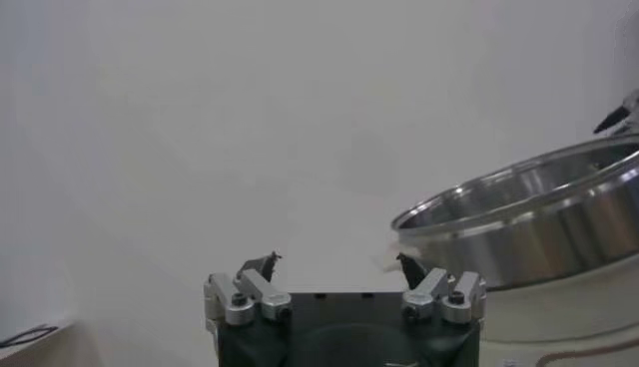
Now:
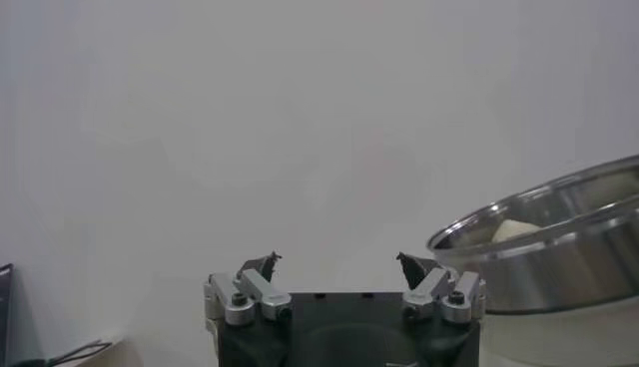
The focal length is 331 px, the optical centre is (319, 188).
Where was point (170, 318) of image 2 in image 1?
[126, 301]
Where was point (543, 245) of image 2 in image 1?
[502, 225]
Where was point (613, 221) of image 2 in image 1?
[567, 201]
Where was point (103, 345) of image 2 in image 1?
[47, 330]
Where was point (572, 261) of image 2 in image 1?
[528, 240]
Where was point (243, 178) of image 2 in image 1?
[205, 154]
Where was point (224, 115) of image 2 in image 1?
[185, 87]
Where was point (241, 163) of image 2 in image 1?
[203, 138]
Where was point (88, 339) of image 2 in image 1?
[33, 324]
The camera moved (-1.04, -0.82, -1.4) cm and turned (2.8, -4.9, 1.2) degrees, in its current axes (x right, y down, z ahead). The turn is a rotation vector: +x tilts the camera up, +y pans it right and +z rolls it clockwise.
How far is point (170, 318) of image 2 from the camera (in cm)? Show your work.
In image 1: (126, 301)
Lens distortion: small
With the camera's turn undone = (126, 301) rotated by (-2.8, 4.9, -1.2) degrees = (162, 318)
Parallax in x = 162 − 170 = -8 px, too small to triangulate
Estimated depth ≈ 63.0 cm
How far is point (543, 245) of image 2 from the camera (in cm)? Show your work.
In image 1: (502, 225)
Lens distortion: small
With the camera's turn undone = (502, 225) rotated by (-2.8, 4.9, -1.2) degrees = (543, 240)
Parallax in y = 240 − 245 = -5 px, too small to triangulate
Estimated depth ≈ 28.2 cm
